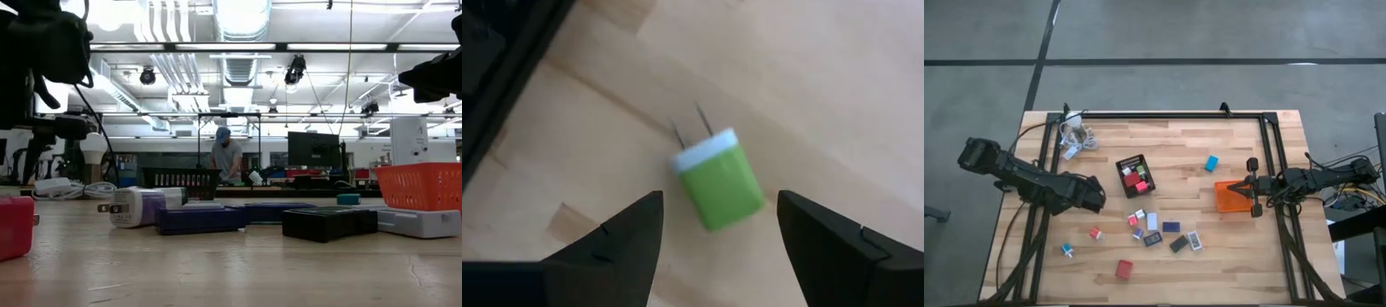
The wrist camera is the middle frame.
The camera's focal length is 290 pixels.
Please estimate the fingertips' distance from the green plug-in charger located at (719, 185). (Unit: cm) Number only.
0.6
